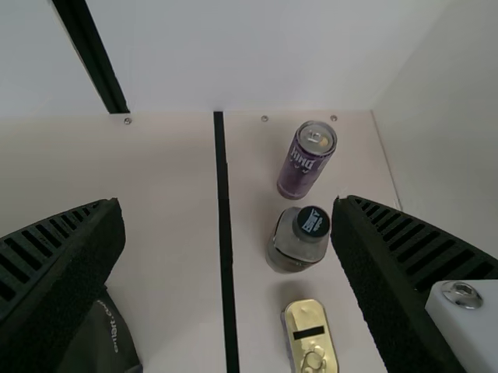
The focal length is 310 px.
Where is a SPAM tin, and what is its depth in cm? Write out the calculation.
Location: (309, 317)
Edge pixels: (288, 342), (330, 334)
Apparent span = √((330 − 288)² + (342 − 334)²) = 43 px
True span ≈ 5.6 cm
Depth = focal length × true span / apparent span = 310 × 5.6 / 43 = 40.4 cm
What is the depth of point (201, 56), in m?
0.470
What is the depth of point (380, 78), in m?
0.545
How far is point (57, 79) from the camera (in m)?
0.485
